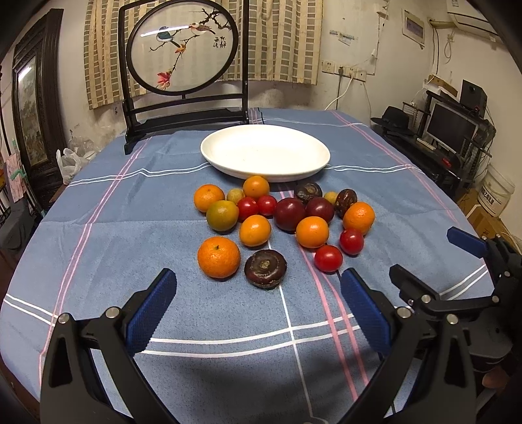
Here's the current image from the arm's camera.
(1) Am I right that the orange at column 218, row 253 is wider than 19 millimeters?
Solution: Yes
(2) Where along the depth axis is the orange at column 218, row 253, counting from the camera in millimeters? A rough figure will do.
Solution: 186
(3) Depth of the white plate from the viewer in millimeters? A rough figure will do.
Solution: 410
